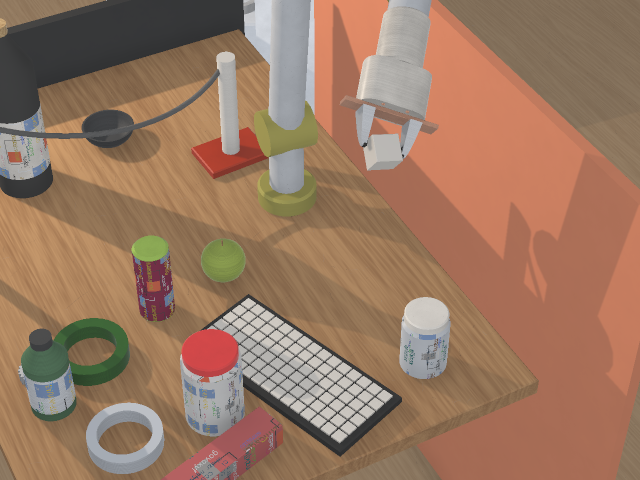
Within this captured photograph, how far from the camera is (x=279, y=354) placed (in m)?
1.953

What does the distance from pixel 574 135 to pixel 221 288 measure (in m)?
0.576

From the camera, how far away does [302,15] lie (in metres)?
1.918

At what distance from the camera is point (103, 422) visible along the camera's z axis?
1856 millimetres

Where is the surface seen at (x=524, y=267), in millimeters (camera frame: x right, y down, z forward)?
(336, 45, 2229)

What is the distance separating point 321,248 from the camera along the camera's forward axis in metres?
2.135

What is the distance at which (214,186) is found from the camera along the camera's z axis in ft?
7.359

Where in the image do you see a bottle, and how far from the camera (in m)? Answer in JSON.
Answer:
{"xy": [48, 377], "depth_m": 1.820}

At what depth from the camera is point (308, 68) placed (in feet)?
10.900

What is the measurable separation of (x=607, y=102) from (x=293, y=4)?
2.098 metres

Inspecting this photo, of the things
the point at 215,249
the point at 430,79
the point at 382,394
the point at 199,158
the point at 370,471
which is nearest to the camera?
the point at 430,79

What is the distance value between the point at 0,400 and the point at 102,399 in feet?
0.470

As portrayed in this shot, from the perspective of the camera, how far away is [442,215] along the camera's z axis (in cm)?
244.4

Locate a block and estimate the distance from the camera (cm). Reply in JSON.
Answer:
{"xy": [383, 152], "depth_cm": 172.6}

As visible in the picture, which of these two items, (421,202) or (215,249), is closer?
(215,249)

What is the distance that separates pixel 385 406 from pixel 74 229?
612mm

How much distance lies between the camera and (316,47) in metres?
2.712

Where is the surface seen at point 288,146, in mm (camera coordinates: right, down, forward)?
(-49, -145, 2099)

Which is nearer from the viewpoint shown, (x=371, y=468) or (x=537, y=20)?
(x=371, y=468)
